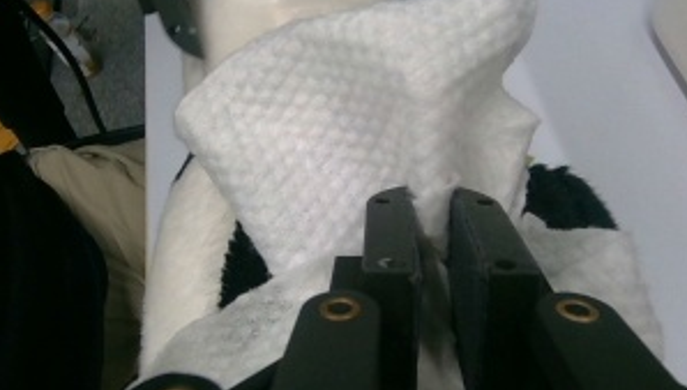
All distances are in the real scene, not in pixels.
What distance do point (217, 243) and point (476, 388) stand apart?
0.083m

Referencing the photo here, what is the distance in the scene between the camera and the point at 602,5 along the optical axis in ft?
1.060

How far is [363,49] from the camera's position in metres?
0.114

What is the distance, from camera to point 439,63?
0.111 meters

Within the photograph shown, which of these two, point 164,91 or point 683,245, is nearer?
point 683,245

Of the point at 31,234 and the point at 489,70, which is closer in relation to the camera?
the point at 489,70

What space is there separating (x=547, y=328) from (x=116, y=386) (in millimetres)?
366

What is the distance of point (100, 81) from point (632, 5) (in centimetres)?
124.9

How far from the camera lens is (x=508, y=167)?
13.1 centimetres

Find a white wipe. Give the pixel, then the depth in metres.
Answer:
[374,111], 0.116 metres

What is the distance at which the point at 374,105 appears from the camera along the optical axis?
4.57 inches

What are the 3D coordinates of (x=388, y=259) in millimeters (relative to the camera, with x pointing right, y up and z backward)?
(7, -10, -79)

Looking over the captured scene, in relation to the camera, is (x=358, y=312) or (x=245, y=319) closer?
(x=358, y=312)

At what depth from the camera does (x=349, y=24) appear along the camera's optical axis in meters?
0.115

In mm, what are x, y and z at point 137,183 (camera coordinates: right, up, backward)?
(-163, 9, -409)

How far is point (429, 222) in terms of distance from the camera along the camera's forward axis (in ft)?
0.373

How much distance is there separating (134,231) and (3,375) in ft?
0.423

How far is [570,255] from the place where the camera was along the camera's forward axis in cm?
10.5
